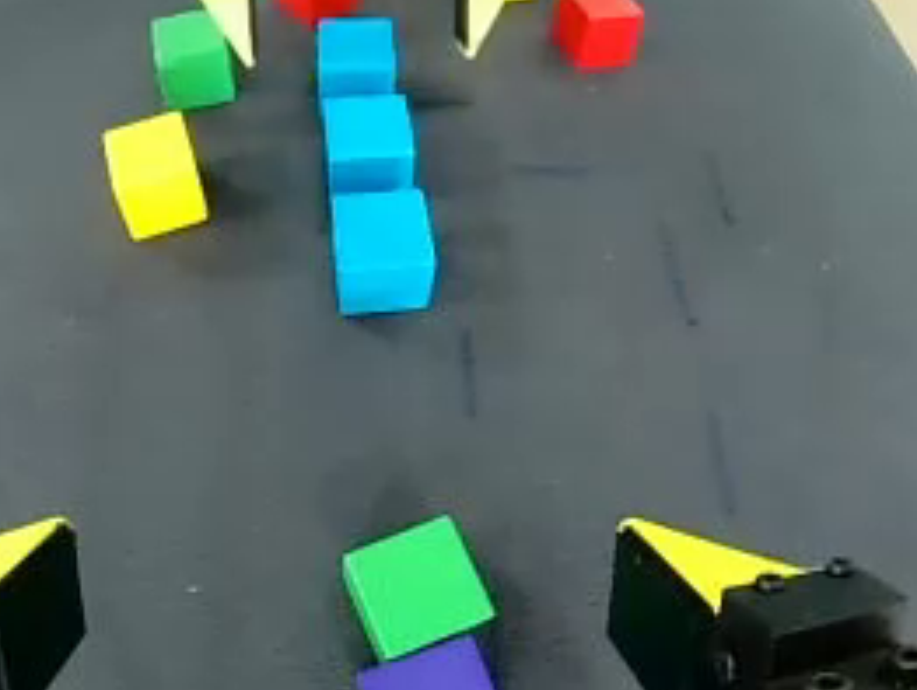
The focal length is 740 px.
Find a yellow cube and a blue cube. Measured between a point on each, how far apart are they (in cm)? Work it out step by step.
Yellow cube: pixel (152, 155), depth ≈ 24.9 cm
Blue cube: pixel (386, 243), depth ≈ 23.2 cm
Offset in the image plane ≈ 8.7 cm
Depth offset = 24.9 - 23.2 = 1.7 cm
Total distance = √(offset in the image plane² + depth offset²) = √(8.7² + 1.7²) = 8.9 cm
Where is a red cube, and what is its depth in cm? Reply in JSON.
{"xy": [596, 19], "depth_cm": 30.1}
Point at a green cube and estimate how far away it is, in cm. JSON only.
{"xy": [414, 586], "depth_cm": 17.4}
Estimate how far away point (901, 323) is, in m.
0.252
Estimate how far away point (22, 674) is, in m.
0.079
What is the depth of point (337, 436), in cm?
22.7
